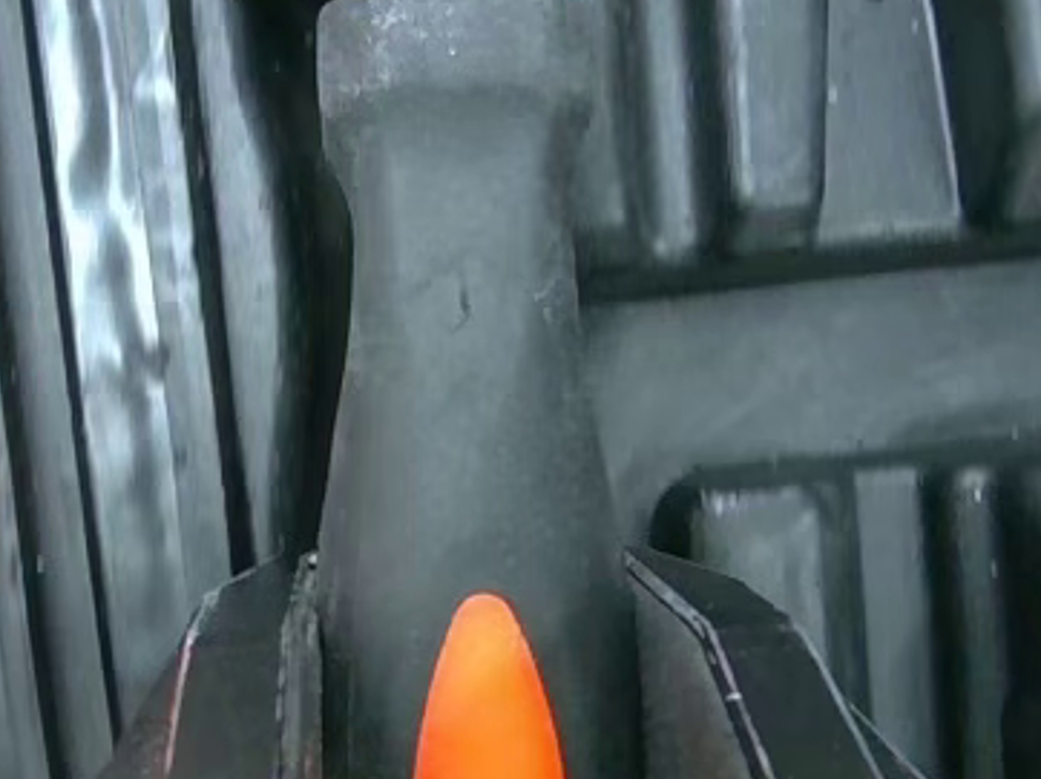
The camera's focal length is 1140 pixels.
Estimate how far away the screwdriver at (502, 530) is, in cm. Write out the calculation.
Physical span ≈ 2.2 cm
Opposite edges: (319, 534), (609, 528)
Apparent span = √((609 − 319)² + (534 − 528)²) = 290 px
Distance from the camera = focal length × physical span / apparent span = 1140 × 2.2 / 290 = 8.6 cm
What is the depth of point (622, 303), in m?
0.12
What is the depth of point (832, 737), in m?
0.07
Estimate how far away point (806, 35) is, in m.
0.11
